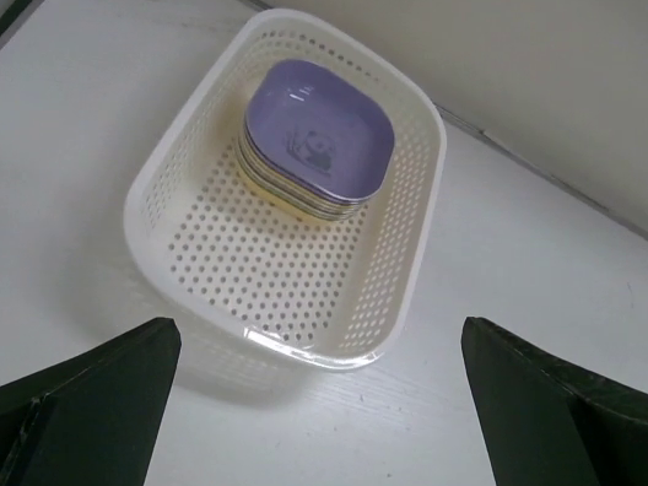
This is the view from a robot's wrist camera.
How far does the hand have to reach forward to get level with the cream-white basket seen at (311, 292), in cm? Along where the gripper points, the separation between its tips and the cream-white basket seen at (311, 292) is 20.1 cm.
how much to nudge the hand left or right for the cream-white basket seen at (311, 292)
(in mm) With respect to the gripper tips, the lateral displacement of the cream-white basket seen at (311, 292) is 19 mm left.
